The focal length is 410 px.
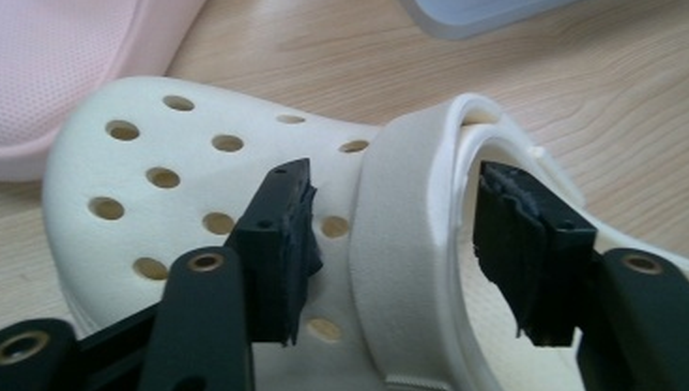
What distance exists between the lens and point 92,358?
63 mm

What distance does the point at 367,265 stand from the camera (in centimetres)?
10.3

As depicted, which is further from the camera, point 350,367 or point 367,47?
point 367,47

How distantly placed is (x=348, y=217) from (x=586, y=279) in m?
0.051

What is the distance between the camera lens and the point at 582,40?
0.819ft

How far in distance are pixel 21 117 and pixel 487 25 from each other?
23.5 centimetres

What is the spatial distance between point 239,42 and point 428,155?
0.159 metres

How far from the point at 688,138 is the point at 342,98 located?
203mm

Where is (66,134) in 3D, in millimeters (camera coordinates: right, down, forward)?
(-78, -17, 116)

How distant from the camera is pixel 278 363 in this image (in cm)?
9.5

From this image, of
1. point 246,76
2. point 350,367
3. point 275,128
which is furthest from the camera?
point 246,76

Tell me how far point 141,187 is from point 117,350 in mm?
55

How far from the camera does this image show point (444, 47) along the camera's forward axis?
0.234m

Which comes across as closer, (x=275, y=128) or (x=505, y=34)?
(x=275, y=128)

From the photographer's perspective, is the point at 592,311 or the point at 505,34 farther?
the point at 505,34

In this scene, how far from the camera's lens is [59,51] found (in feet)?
0.561

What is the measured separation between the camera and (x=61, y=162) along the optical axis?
0.110 m

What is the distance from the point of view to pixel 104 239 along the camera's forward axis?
104mm

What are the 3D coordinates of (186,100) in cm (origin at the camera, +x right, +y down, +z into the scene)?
(-5.0, -3.0, 13.0)

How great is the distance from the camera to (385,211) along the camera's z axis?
104 mm

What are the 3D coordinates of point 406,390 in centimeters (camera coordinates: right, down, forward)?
(1.3, 4.1, 8.6)

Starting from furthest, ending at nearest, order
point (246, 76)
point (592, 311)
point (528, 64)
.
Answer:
point (528, 64)
point (246, 76)
point (592, 311)

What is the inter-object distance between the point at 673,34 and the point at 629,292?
292 mm
